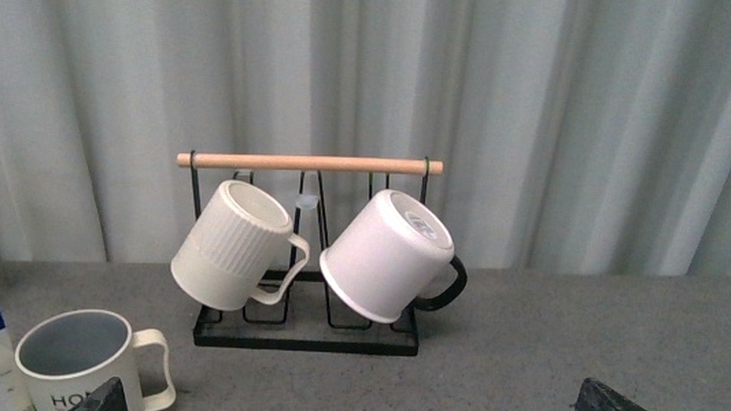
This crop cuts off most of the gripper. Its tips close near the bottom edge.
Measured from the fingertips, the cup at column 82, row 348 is 393 mm away.
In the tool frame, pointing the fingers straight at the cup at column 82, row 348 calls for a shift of 183 mm left and 210 mm down.
